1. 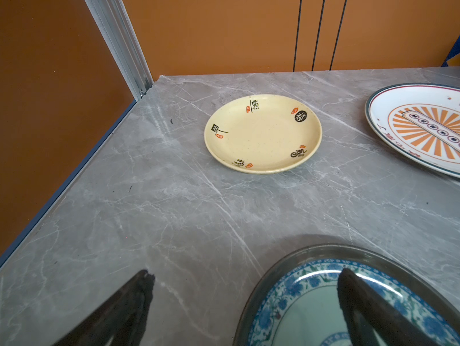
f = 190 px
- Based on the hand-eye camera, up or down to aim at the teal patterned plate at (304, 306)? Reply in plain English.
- I'd say down.
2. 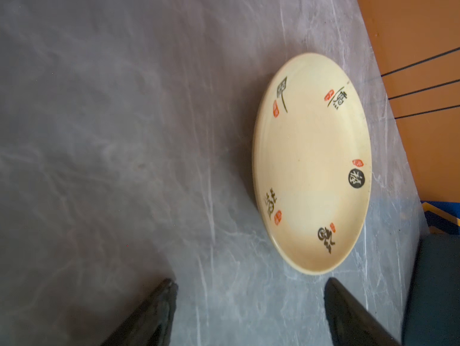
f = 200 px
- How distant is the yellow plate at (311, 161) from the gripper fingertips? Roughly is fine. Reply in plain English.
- 11 cm in a straight line.
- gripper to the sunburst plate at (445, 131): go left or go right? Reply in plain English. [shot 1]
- Right, judging by the image.
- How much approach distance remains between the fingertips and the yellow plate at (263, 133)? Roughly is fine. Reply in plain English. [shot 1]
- 20 cm forward.
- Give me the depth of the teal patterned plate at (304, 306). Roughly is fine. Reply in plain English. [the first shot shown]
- Looks like 14 cm.
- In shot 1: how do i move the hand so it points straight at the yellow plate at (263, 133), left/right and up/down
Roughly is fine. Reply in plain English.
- 3 cm right and 1 cm up should do it.
